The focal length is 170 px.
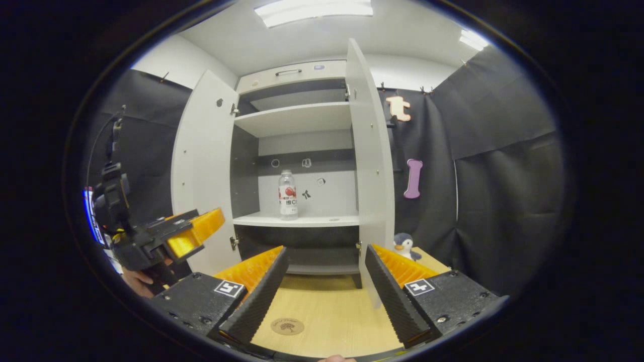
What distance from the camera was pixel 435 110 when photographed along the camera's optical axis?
90.2cm

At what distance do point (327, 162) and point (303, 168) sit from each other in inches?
5.12

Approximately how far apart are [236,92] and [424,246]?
1590 millimetres

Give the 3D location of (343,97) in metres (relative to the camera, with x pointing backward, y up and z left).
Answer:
(-0.697, 0.496, -0.102)

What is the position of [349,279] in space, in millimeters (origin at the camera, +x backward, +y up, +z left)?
(-617, -494, -124)

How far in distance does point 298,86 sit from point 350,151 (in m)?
0.452

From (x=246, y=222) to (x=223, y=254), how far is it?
176 mm

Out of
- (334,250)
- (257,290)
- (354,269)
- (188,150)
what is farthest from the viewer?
(334,250)

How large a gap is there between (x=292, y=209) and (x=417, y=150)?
3.059ft

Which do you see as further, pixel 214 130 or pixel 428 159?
pixel 428 159

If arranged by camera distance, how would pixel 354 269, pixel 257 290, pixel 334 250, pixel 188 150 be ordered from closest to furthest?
pixel 257 290 < pixel 188 150 < pixel 354 269 < pixel 334 250

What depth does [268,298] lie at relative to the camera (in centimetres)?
7.8

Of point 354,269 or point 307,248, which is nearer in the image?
point 354,269

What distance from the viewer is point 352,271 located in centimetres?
53.2

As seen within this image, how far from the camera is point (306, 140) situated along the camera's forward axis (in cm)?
83.3

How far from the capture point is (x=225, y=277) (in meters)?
0.077

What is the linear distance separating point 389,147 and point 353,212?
57.9cm

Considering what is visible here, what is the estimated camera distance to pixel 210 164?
1.413 ft

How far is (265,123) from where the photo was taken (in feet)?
2.071

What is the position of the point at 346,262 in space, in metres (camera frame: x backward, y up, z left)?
(-0.610, -0.378, -0.102)

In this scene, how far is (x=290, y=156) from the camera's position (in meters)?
0.841

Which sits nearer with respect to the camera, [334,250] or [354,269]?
[354,269]

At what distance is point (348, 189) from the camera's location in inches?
32.55
